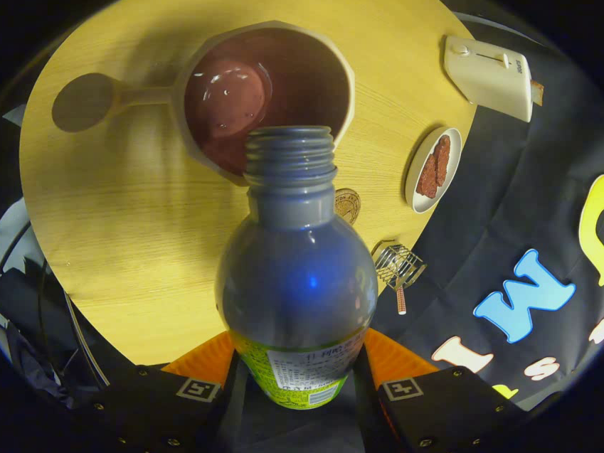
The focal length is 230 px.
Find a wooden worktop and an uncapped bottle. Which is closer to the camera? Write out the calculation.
Wooden worktop: pixel (114, 240), depth ≈ 18.7 cm
Uncapped bottle: pixel (296, 276), depth ≈ 7.0 cm
Comparison: 7.0 < 18.7
Answer: uncapped bottle
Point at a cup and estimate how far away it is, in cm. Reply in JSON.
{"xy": [269, 91], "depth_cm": 16.0}
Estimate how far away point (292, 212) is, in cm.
7.1
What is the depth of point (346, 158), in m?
0.305
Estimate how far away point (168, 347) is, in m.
0.339
